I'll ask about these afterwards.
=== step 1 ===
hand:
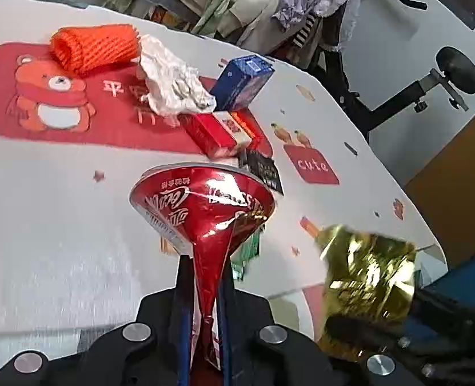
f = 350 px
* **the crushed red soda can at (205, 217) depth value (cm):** 10.7
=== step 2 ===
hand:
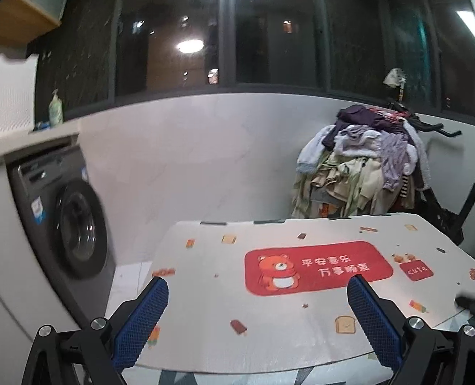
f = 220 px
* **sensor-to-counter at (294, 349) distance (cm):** 29.8
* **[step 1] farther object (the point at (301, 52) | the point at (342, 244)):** point at (301, 52)
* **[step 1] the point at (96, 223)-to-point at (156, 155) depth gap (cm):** 9.1
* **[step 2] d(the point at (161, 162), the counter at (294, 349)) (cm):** 115.0
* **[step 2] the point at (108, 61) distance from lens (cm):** 107.8
